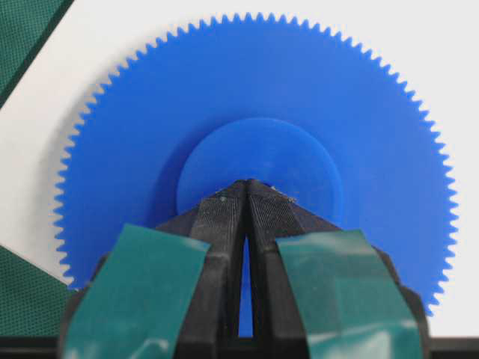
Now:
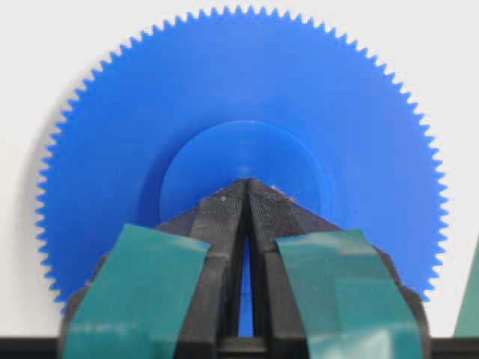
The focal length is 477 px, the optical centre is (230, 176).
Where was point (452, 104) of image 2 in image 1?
out of view
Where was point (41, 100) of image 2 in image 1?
out of view
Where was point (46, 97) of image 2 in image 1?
out of view
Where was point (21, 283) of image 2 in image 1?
out of view
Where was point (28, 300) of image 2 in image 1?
out of view
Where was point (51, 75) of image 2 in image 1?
out of view
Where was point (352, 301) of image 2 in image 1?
on the gripper
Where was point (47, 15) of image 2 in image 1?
out of view
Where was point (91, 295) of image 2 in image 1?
on the gripper
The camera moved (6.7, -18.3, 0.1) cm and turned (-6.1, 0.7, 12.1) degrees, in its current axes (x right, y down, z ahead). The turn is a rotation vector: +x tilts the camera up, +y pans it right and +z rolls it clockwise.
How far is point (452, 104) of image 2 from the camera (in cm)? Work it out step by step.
Same point in image 1: out of view, so can't triangulate
Depth by eye: about 16.3 cm
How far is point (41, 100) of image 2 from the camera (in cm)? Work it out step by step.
Same point in image 1: out of view, so can't triangulate
Depth by eye: about 15.9 cm
